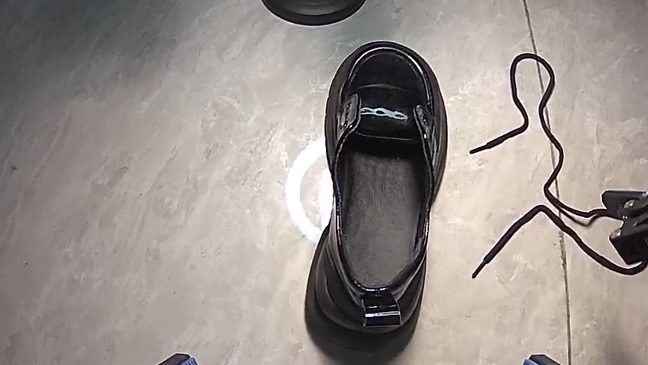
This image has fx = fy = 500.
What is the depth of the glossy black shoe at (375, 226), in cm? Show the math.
True size ≈ 24.6 cm
Opposite edges: (363, 347), (395, 44)
Size in the image = √((395 − 363)² + (347 − 44)²) = 305 px
Distance = focal length × true size / size in the image = 500 × 24.6 / 305 = 40.3 cm
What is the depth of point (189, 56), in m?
0.443
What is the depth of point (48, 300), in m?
0.372
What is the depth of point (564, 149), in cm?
44.6
